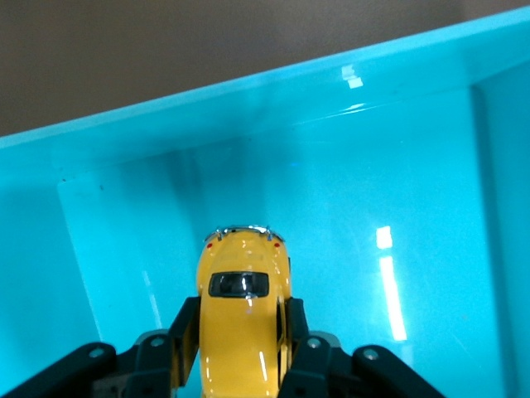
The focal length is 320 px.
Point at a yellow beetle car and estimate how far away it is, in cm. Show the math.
Pixel: (243, 273)
Edge pixels: (200, 311), (285, 311)
Apparent span = 285 − 200 = 85 px
Real span ≈ 3.8 cm
Distance = focal length × real span ÷ apparent span = 320 × 3.8 ÷ 85 = 14.3 cm
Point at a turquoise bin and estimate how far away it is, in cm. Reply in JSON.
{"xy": [382, 155], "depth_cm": 21.1}
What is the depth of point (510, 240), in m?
0.196
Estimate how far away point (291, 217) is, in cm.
22.3
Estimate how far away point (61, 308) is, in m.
0.221
